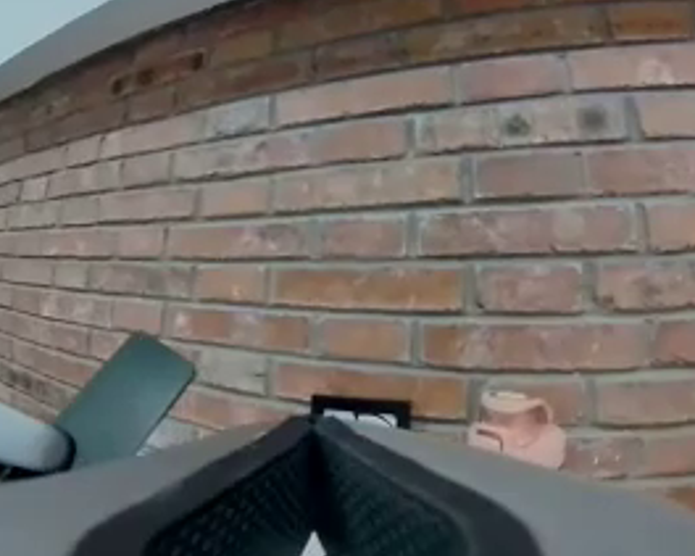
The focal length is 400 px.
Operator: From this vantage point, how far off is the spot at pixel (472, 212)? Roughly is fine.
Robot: Relative to the camera, the spot at pixel (472, 212) sits at a depth of 42 centimetres.
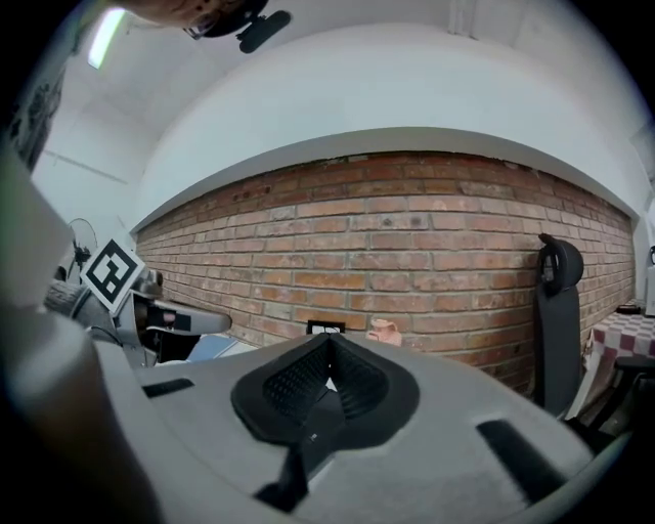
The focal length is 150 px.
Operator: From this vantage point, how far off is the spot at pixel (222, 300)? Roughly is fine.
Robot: Relative to the camera, the spot at pixel (222, 300) sits at a depth of 57 centimetres.
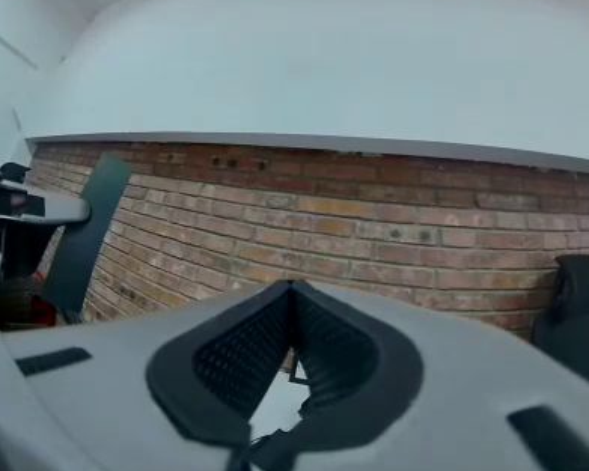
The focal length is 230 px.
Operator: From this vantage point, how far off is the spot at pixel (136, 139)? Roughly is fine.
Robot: Relative to the camera, the spot at pixel (136, 139) sits at a depth of 82 centimetres.
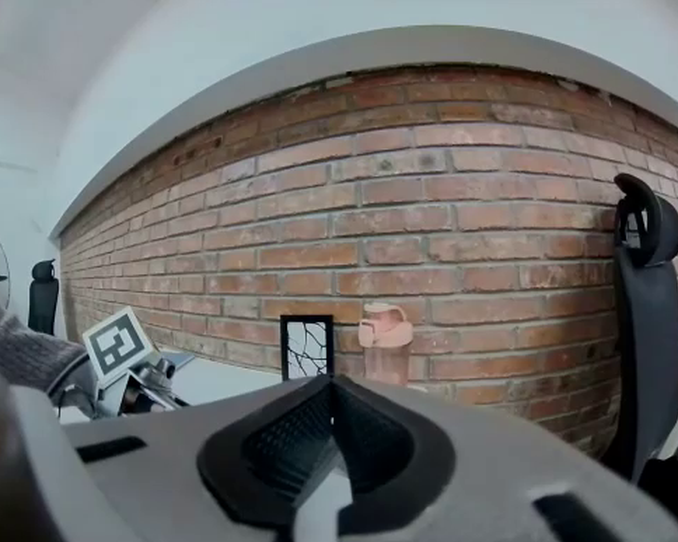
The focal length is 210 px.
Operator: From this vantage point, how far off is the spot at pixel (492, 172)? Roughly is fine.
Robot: Relative to the camera, the spot at pixel (492, 172) sits at a depth of 34 centimetres.
